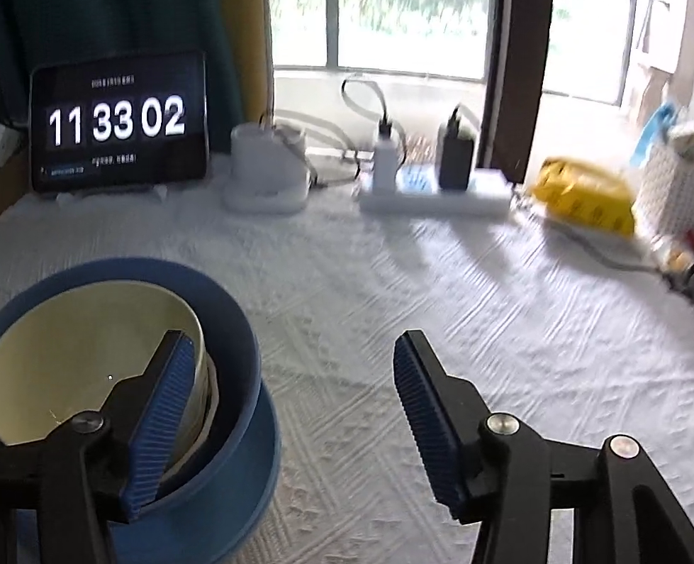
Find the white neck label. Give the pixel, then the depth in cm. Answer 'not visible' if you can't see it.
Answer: not visible
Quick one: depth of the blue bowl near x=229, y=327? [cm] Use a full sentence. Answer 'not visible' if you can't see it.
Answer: The distance between the camera and the blue bowl near x=229, y=327 comes out to 21.2 centimetres.
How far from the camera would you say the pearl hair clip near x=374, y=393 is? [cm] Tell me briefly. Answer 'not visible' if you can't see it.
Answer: not visible
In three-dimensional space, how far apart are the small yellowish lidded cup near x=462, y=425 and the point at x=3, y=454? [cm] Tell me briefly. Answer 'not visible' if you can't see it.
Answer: not visible
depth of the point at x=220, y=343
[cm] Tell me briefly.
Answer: The depth of the point at x=220, y=343 is 20.8 centimetres.
